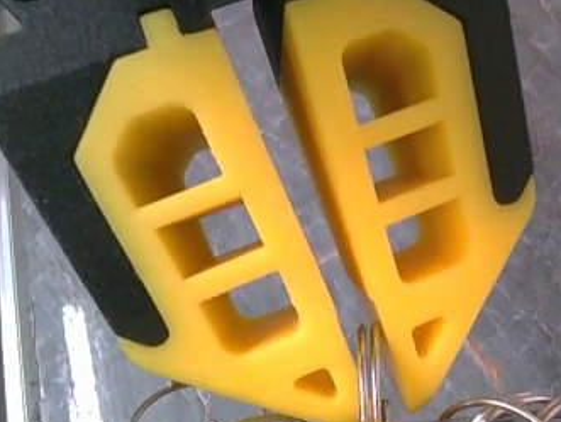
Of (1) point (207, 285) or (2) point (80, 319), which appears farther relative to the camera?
(2) point (80, 319)

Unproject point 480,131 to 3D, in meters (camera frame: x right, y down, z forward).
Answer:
(0.027, -0.011, 0.086)

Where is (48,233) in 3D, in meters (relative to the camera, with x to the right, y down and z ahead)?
(-0.112, 0.011, 0.343)

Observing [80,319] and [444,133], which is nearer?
[444,133]

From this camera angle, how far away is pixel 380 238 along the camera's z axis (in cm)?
8.9

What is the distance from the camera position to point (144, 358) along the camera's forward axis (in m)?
0.090

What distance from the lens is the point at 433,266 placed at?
9.5cm

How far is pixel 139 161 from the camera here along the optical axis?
0.278ft

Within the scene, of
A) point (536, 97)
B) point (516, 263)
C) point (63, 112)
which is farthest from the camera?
point (536, 97)

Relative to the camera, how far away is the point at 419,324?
0.309 feet

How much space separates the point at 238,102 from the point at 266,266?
2.2 centimetres

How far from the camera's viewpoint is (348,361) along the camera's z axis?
9.3cm

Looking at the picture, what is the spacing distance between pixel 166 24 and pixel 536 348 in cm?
25.6

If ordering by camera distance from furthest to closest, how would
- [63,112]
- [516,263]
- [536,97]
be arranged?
[536,97] > [516,263] > [63,112]

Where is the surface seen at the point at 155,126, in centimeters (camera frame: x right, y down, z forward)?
(-1.5, -1.0, 8.2)

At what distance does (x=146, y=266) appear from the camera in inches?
3.33

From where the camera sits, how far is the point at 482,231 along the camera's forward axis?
0.299 ft

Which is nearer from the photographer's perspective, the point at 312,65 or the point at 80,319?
the point at 312,65

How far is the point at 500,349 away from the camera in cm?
28.5

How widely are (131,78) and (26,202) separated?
297mm

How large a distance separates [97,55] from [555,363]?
261 millimetres

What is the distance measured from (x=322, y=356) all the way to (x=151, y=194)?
0.032 metres

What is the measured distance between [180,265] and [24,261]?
27.4cm
